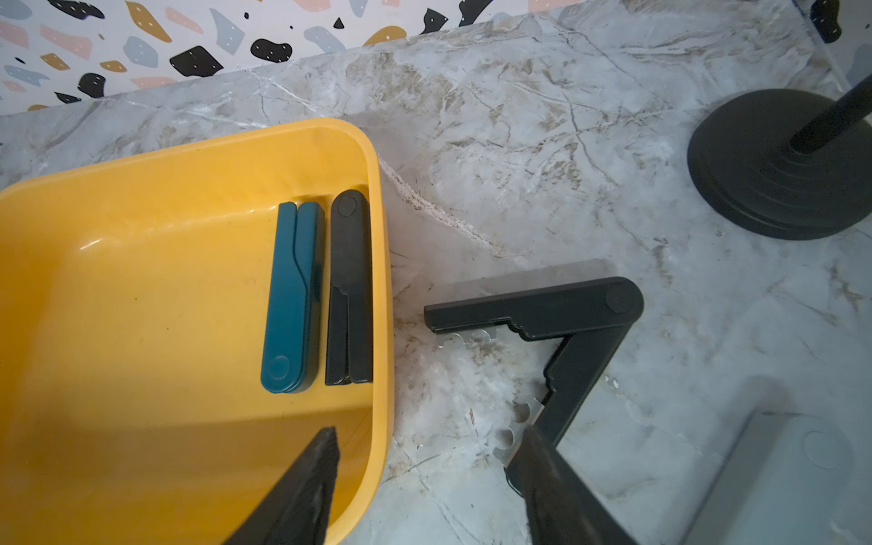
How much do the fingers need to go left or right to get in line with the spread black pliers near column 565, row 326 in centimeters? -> Right by 8.6 centimetres
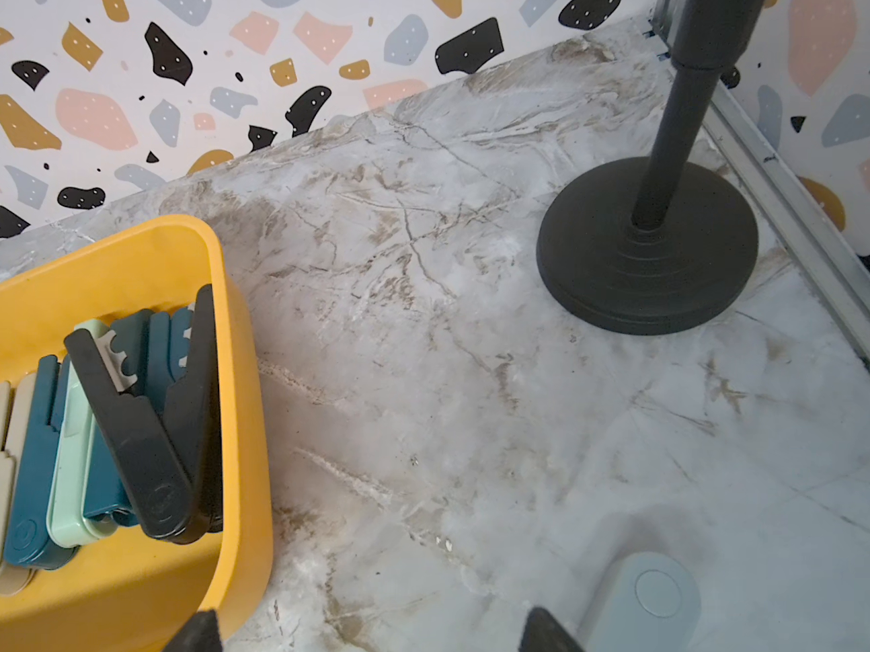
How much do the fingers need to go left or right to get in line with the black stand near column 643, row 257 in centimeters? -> Right by 15.0 centimetres
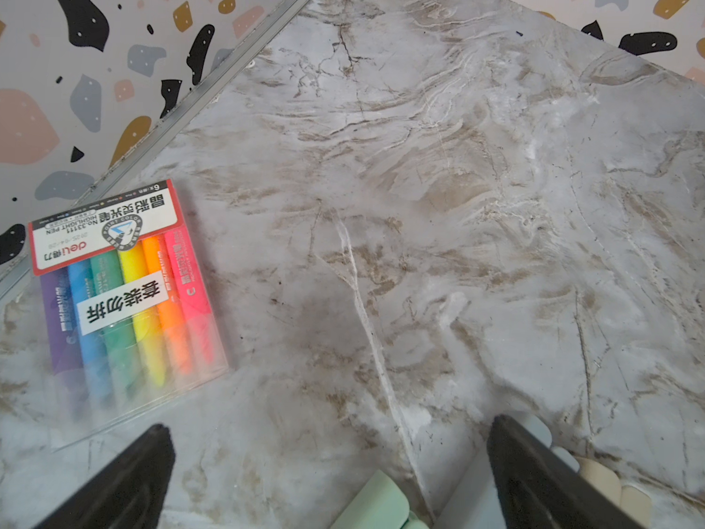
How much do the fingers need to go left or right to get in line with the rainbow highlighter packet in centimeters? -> Left by 12.3 centimetres
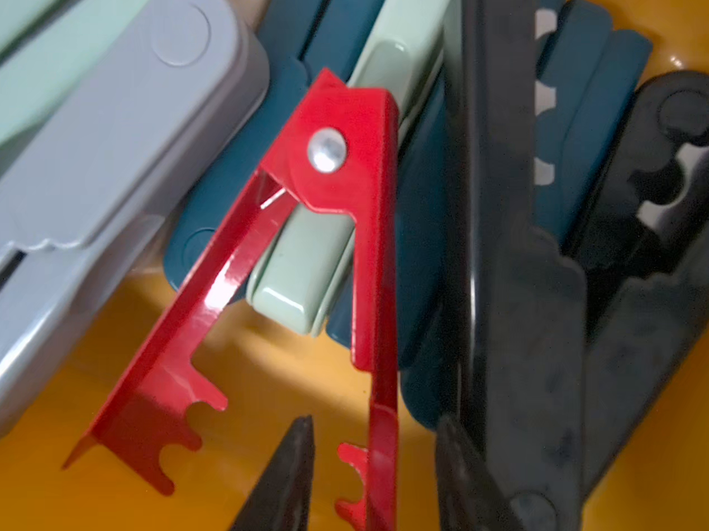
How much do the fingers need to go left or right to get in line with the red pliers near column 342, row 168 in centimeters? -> Left by 0.9 centimetres
